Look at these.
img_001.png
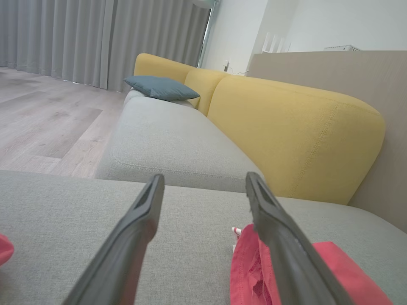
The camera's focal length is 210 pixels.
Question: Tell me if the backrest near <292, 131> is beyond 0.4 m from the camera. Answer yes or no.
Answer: yes

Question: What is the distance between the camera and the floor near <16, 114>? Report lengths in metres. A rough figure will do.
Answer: 1.5 m

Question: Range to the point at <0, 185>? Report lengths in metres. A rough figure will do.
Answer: 0.3 m

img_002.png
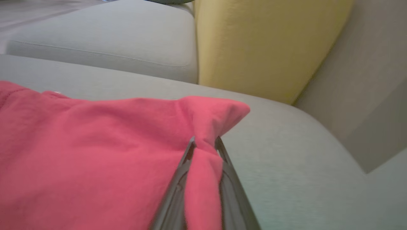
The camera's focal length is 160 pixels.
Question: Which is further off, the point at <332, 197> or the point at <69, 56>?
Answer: the point at <69, 56>

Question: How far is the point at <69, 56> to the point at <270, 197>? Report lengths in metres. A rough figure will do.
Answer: 0.6 m

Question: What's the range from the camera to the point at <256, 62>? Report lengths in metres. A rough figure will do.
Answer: 0.4 m

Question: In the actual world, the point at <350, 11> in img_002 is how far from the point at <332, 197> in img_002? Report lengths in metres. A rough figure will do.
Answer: 0.4 m

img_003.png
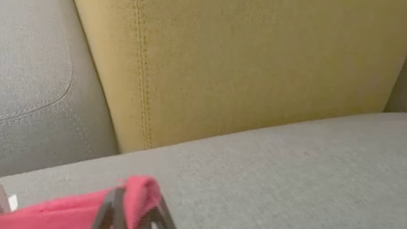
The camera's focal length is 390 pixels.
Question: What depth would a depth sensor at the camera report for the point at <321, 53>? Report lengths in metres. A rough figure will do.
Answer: 0.4 m

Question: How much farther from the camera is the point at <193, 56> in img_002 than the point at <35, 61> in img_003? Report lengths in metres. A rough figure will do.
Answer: 0.1 m

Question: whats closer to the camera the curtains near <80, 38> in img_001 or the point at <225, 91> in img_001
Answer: the point at <225, 91> in img_001

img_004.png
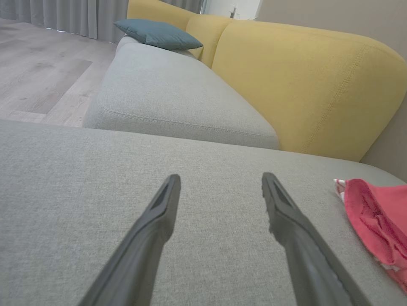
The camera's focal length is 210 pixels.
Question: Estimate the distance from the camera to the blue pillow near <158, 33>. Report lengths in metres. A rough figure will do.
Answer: 1.4 m

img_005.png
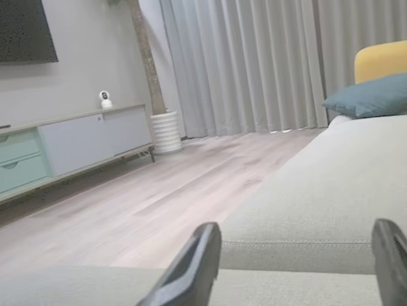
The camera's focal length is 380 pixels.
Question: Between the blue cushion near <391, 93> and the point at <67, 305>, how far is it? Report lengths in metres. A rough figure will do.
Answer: 1.5 m

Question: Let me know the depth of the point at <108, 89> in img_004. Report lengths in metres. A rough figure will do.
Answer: 0.6 m

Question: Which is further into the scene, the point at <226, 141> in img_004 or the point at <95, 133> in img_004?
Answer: the point at <226, 141> in img_004

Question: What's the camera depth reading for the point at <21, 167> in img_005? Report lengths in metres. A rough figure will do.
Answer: 2.4 m

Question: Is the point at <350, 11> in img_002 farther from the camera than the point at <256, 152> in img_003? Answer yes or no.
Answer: yes

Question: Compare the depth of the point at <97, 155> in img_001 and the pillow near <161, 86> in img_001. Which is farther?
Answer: the pillow near <161, 86> in img_001

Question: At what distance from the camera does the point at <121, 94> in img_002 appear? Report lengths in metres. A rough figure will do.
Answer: 0.2 m

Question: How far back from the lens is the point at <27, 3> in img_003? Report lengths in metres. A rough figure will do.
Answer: 0.6 m

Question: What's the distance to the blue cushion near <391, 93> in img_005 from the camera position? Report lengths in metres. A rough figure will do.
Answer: 1.5 m

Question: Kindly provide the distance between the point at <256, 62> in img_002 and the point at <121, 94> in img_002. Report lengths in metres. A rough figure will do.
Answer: 0.3 m

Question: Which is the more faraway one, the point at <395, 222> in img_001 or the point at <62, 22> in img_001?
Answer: the point at <62, 22> in img_001

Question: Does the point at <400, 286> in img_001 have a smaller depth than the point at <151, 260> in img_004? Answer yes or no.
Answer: no

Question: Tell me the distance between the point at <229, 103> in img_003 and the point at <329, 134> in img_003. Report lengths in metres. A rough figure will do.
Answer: 0.1 m

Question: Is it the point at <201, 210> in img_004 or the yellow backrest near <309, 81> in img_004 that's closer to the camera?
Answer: the point at <201, 210> in img_004

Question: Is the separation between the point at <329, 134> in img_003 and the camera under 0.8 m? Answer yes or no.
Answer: yes

